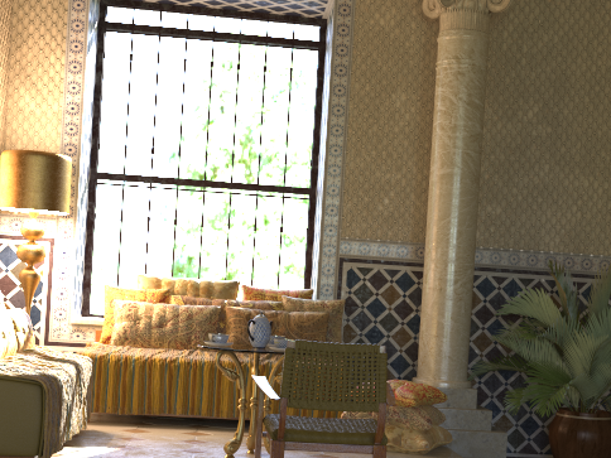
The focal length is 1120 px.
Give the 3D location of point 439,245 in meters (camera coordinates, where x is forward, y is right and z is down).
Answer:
(12.49, 1.51, 0.19)

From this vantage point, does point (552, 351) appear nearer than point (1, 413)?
No

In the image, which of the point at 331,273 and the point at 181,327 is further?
the point at 331,273

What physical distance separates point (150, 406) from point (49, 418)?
3306mm

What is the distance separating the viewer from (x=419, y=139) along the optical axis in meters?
13.4

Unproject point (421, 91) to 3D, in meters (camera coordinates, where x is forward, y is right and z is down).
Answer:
(13.46, 1.38, -1.63)

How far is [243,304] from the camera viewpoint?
1270 centimetres

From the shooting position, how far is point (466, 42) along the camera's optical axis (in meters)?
12.6

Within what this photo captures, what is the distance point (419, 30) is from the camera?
13486 mm

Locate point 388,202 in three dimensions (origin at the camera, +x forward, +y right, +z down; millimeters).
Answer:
(13351, 989, -311)

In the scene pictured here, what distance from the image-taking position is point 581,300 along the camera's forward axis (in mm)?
13464

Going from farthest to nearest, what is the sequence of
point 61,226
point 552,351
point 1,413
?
1. point 61,226
2. point 552,351
3. point 1,413

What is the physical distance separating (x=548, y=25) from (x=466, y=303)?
3.66 meters

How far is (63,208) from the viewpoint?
12.2 metres

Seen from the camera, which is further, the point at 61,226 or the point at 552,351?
the point at 61,226

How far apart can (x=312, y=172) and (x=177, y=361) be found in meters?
3.56

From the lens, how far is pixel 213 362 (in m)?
11.8

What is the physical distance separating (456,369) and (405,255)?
1642 millimetres

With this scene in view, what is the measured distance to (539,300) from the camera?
40.1 feet

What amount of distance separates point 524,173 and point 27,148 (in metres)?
5.84

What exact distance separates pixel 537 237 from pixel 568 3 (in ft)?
9.41

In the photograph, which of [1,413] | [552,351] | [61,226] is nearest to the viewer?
[1,413]

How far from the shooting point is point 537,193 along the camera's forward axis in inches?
531
